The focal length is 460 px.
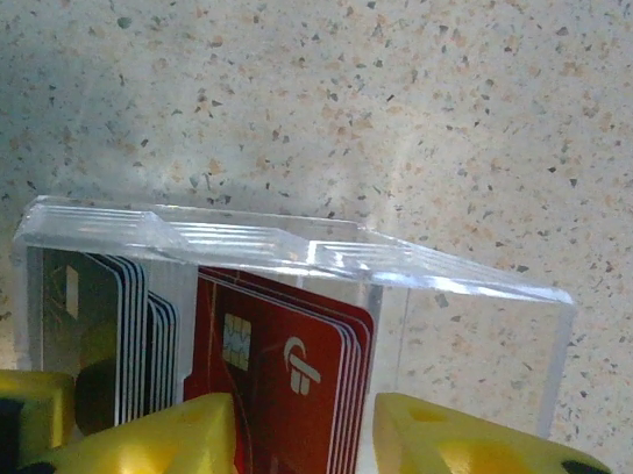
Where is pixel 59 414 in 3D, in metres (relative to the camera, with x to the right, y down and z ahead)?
(-0.046, 0.032, 0.078)

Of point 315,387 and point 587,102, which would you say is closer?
point 315,387

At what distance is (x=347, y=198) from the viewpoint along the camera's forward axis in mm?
136

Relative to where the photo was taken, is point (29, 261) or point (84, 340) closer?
point (84, 340)

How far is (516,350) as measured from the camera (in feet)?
0.500

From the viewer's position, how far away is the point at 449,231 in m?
0.143

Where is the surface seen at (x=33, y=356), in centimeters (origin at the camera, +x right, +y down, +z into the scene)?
(-8.2, 3.5, 12.7)

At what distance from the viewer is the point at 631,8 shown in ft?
0.460

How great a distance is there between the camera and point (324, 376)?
0.265 feet

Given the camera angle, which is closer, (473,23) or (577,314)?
(473,23)

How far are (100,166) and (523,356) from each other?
0.475 feet

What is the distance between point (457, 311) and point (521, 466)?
3.37 inches

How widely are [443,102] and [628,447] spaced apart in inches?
5.55

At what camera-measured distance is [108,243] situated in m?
0.086

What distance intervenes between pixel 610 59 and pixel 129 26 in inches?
5.53

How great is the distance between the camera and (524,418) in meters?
0.157

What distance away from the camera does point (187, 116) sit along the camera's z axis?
12.6 centimetres
